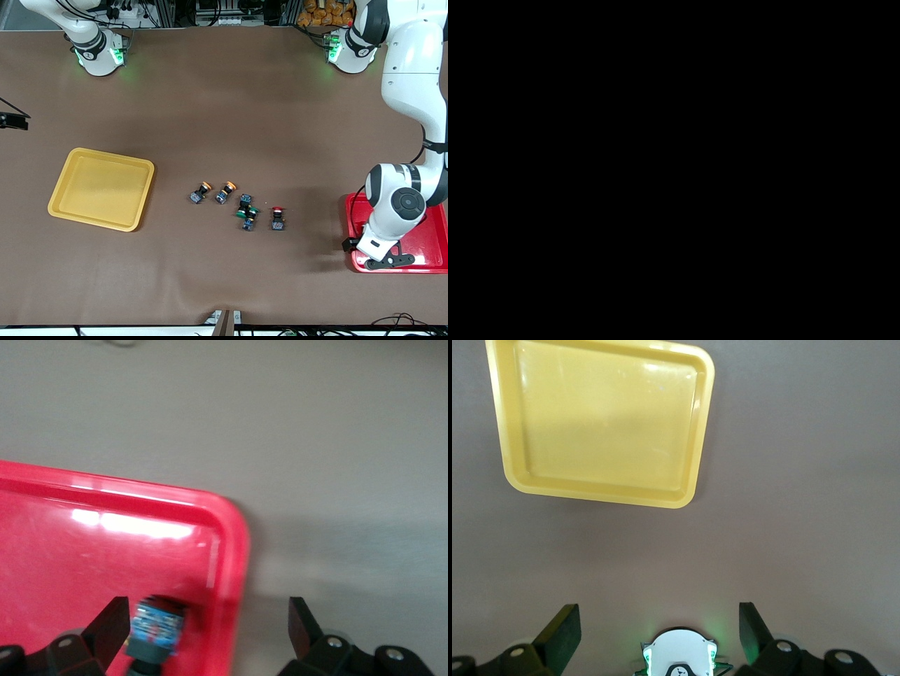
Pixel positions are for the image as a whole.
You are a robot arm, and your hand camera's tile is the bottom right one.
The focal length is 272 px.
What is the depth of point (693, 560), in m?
0.583
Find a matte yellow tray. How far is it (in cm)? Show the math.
Pixel: (599, 424)
Endpoints: (495, 407), (705, 428)
Size in pixels = sqrt((705 - 495)^2 + (428 - 407)^2) = 211 px
True size: about 33.2 cm
Depth = focal length * true size / size in pixels = 272 * 33.2 / 211 = 42.8 cm
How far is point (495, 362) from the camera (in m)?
0.392
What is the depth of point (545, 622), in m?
0.647
